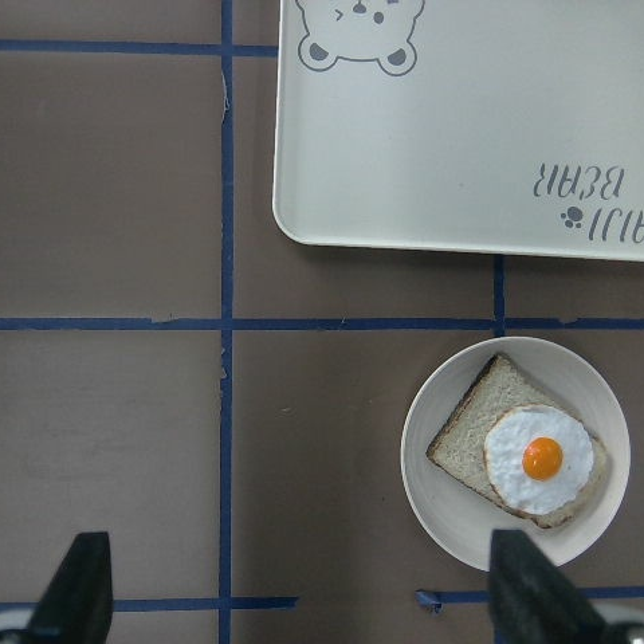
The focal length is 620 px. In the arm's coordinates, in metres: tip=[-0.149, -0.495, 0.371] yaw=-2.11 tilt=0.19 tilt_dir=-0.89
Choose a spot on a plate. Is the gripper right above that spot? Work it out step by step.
Plate: pixel (452, 513)
Spot straight below the gripper: (237, 420)
Error right in the image: about 0.183 m
Error up in the image: about -0.082 m
Image right, in the arm's axes = (cos(yaw), sin(yaw)) = (cos(-2.11), sin(-2.11)) = (-0.513, -0.858)
Image up, in the arm's axes = (-sin(yaw), cos(yaw)) = (0.858, -0.513)
Move = error right * image right + error up * image up = 0.183 * (-0.513, -0.858) + (-0.082) * (0.858, -0.513) = (-0.164, -0.115) m
Goal = tip + move = (-0.149, -0.495) + (-0.164, -0.115) = (-0.313, -0.610) m
Length of the move = sqrt((-0.164)^2 + (-0.115)^2) = 0.200 m
Lined up (within 0.02 m)? 0.200 >= 0.02, so no
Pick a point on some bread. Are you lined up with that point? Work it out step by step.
Bread: pixel (501, 388)
Spot straight below the gripper: (237, 420)
Error right in the image: about 0.222 m
Error up in the image: about 0.024 m
Image right, in the arm's axes = (cos(yaw), sin(yaw)) = (cos(-2.11), sin(-2.11)) = (-0.513, -0.858)
Image up, in the arm's axes = (-sin(yaw), cos(yaw)) = (0.858, -0.513)
Move = error right * image right + error up * image up = 0.222 * (-0.513, -0.858) + 0.024 * (0.858, -0.513) = (-0.093, -0.203) m
Goal = tip + move = (-0.149, -0.495) + (-0.093, -0.203) = (-0.242, -0.698) m
Length of the move = sqrt((-0.093)^2 + (-0.203)^2) = 0.223 m
Lined up (within 0.02 m)? 0.223 >= 0.02, so no
